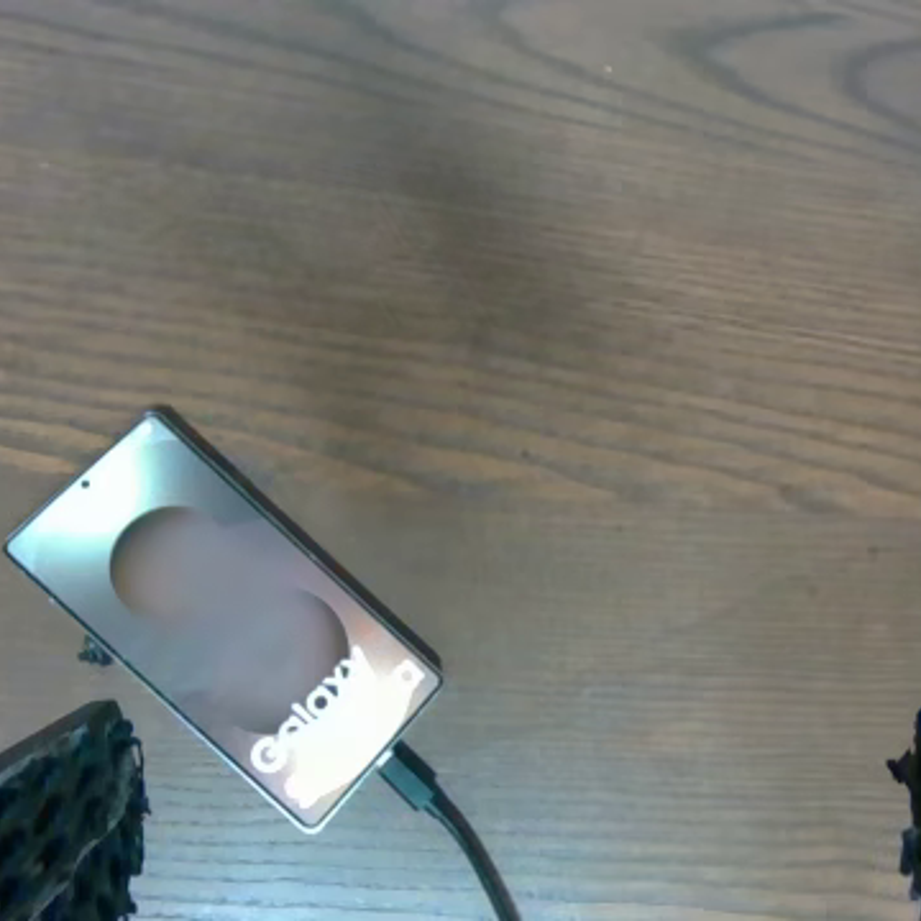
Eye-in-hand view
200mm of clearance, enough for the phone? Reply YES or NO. YES.
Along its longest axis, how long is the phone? I'd put the phone at 163mm.
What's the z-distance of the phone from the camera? 328mm or so.
